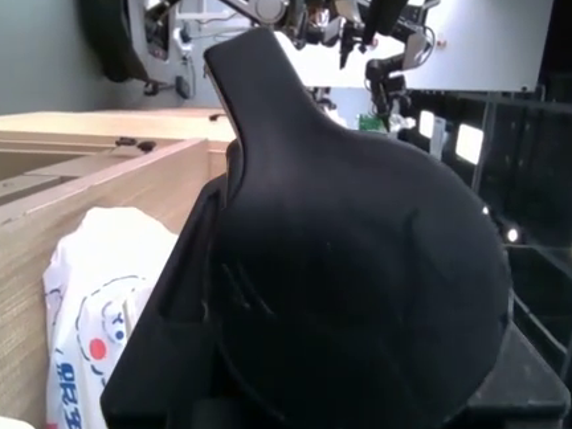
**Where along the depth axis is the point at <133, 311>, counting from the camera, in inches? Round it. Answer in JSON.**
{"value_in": 11}

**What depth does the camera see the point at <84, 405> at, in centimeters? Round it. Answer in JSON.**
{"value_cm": 30}

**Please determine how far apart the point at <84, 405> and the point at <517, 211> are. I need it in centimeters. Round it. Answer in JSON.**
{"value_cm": 513}

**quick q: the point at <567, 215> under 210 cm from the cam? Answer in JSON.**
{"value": false}

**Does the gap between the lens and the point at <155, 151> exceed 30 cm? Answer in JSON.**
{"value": true}

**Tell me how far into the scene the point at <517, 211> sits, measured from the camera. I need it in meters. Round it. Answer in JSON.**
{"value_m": 4.72}

